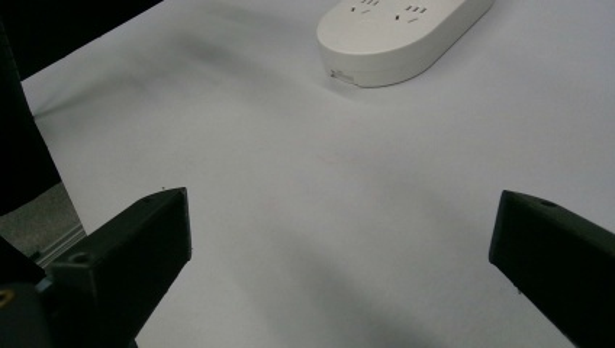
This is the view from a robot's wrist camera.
Which of the spot at (348, 147) or the spot at (102, 87) is the shorter distance from the camera?
A. the spot at (102, 87) B. the spot at (348, 147)
=> B
is the spot at (559, 35) behind the spot at (51, 151) depth-wise
A. Yes B. No
=> B
How far does the camera sit from the spot at (312, 253)?
A. 25.4 cm B. 17.4 cm
=> B
Straight-line distance, the spot at (51, 151) to the spot at (312, 253)?
A. 30.4 cm B. 63.2 cm
=> A
What distance separates the spot at (388, 80) from the camera?
A. 194.6 cm B. 23.5 cm C. 47.6 cm D. 96.3 cm
=> B
I'd like the distance from the camera to the spot at (353, 68).
A. 23.6 cm B. 13.7 cm C. 40.6 cm
=> A
If you measured straight from the spot at (348, 147) to the spot at (102, 87) with a ruler, what would you get?
A. 49.1 cm B. 14.6 cm C. 32.8 cm D. 21.9 cm
=> C
